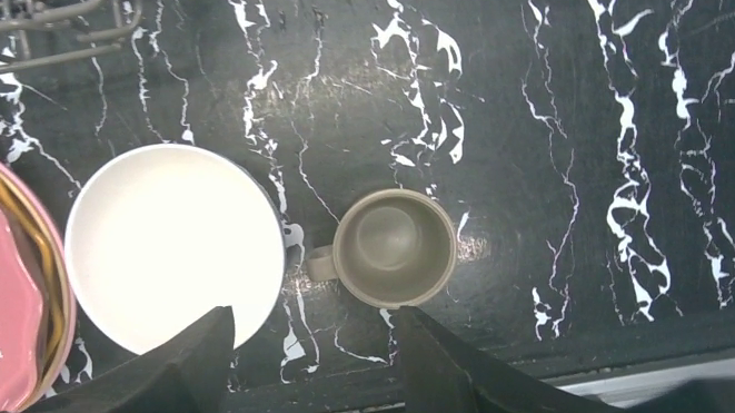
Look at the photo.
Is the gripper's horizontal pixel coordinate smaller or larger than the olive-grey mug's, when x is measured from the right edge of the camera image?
Larger.

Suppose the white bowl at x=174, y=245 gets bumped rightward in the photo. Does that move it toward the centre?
Yes.

